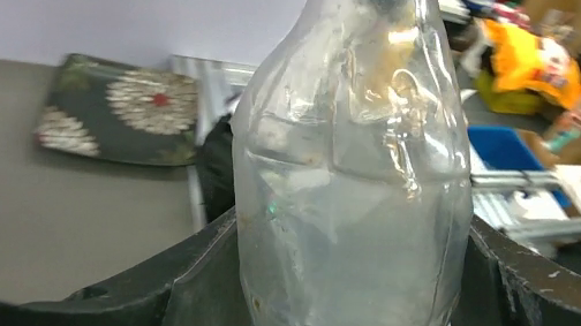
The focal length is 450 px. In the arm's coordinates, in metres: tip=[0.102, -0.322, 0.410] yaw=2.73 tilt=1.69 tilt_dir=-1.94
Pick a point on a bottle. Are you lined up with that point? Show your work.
Bottle: at (349, 126)
Spot straight below the gripper: below the image
Gap right in the image ≈ -0.021 m
Gap up in the image ≈ -0.031 m (as if seen from straight overhead; perspective puts the point's pixel above the landing spot)
Image right, in the arm's axes = (cos(yaw), sin(yaw)) = (cos(2.73), sin(2.73)) = (-0.916, 0.400)
Image up, in the arm's axes = (-sin(yaw), cos(yaw)) = (-0.400, -0.916)
Move = gap right × image right + gap up × image up = -0.021 × (-0.916, 0.400) + (-0.031) × (-0.400, -0.916) = (0.032, 0.020) m
Target = tip + move = (0.102, -0.322) + (0.032, 0.020) = (0.134, -0.302) m
Distance to move = √(0.032² + 0.020²) = 0.038 m
Lined up (within 0.02 m)? 0.038 ≥ 0.02, so no
